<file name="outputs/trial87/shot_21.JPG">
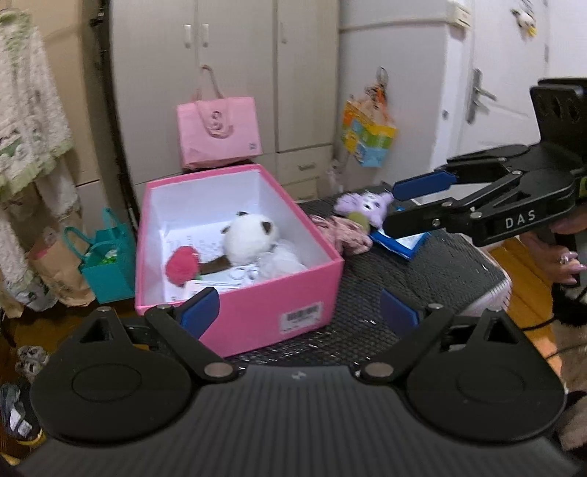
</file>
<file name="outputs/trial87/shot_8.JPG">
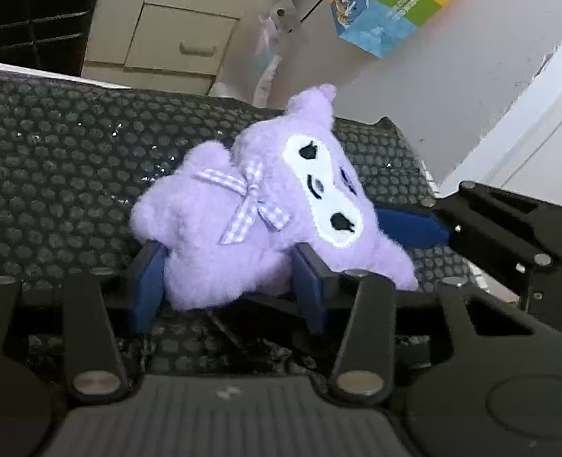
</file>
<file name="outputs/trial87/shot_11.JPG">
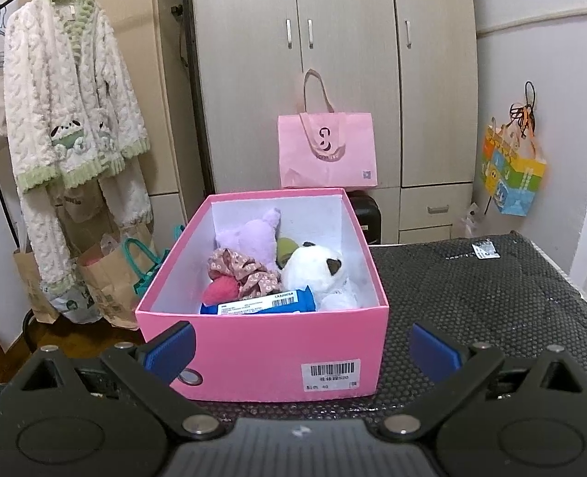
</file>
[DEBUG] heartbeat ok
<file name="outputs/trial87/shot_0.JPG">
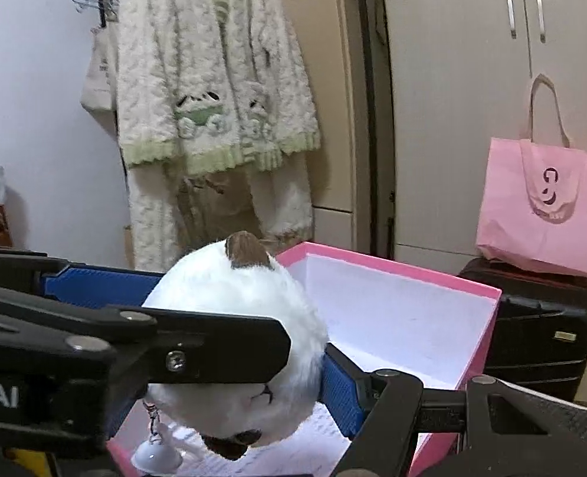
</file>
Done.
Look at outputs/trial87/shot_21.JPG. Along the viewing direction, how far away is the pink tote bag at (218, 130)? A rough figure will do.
I'd say 990mm.
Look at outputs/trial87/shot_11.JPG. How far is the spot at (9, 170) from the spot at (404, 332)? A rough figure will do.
Close to 1572mm.
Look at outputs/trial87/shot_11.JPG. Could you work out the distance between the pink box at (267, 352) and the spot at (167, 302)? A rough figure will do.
Roughly 119mm in a straight line.
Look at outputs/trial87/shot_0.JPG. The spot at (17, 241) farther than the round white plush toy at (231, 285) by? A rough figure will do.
It's 1123mm deeper.
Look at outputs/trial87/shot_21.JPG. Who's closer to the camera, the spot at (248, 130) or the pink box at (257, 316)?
The closer one is the pink box at (257, 316).
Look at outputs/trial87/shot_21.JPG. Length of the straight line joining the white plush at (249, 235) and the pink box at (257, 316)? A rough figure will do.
Around 147mm.
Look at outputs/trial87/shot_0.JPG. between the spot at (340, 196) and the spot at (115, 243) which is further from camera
The spot at (115, 243).
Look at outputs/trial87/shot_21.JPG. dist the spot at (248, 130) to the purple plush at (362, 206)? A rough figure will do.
Around 703mm, point to point.
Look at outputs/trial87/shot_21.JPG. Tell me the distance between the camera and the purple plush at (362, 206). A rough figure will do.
Roughly 515mm.
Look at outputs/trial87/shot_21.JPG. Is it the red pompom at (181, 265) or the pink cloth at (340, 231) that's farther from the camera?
That's the pink cloth.
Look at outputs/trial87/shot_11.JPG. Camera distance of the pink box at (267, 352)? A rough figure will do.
It's about 261mm away.
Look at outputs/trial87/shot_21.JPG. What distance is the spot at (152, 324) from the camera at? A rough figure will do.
Roughly 78mm.
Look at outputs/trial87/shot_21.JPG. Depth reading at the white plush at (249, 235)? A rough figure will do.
Estimated at 384mm.
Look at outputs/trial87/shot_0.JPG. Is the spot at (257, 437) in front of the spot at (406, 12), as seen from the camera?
yep
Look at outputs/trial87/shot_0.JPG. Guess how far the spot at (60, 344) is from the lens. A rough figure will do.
It's about 61mm away.
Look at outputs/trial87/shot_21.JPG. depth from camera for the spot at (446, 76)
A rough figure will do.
Roughly 723mm.
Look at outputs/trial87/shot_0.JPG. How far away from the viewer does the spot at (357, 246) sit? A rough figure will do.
1358mm or so.
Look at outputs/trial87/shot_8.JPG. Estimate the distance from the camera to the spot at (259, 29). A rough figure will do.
The spot at (259, 29) sits about 968mm away.
